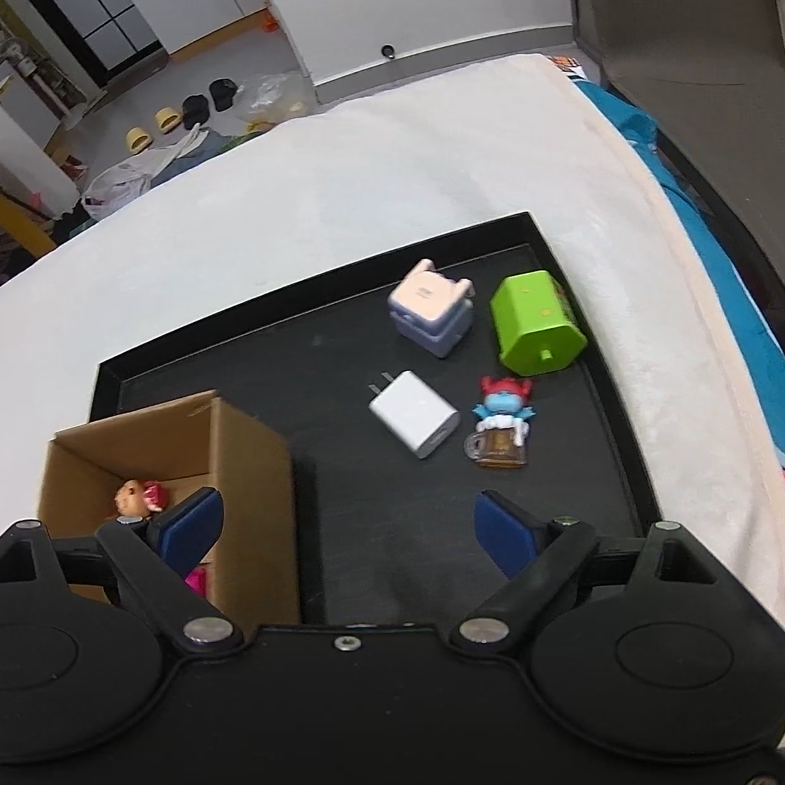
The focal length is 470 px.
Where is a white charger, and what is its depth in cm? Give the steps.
Location: (416, 421)
Edges: (387, 384), (444, 440)
Span in pixels = √((444 − 387)² + (440 − 384)²) = 80 px
Actual span ≈ 5.3 cm
Distance = focal length × actual span ÷ span in pixels = 470 × 5.3 ÷ 80 = 31.1 cm
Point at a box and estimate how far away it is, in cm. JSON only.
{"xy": [246, 464], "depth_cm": 25.9}
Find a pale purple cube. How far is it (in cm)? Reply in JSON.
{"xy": [431, 307], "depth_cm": 30.2}
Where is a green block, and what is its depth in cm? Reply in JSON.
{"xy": [535, 329], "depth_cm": 26.4}
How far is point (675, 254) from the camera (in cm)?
29.1
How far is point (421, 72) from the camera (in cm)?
128.2
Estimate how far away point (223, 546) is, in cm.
21.7
